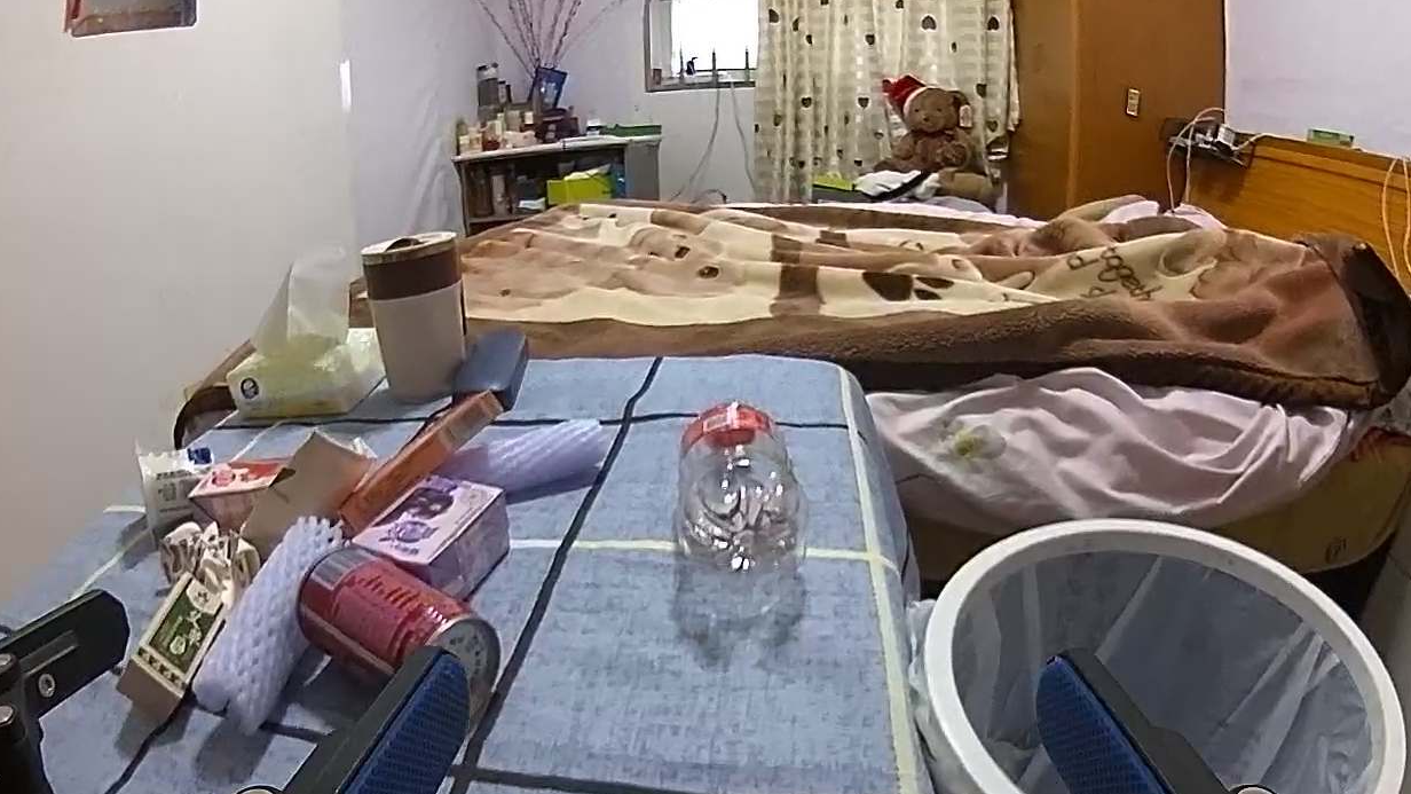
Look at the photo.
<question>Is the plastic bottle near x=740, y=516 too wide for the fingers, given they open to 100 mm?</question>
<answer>no</answer>
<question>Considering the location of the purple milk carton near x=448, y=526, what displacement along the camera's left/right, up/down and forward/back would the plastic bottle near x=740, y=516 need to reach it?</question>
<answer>137 mm left, 7 mm down, 10 mm forward</answer>
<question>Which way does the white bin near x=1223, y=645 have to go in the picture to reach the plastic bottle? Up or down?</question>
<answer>up</answer>
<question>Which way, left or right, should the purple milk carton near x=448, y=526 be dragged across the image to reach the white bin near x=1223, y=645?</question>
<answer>right</answer>
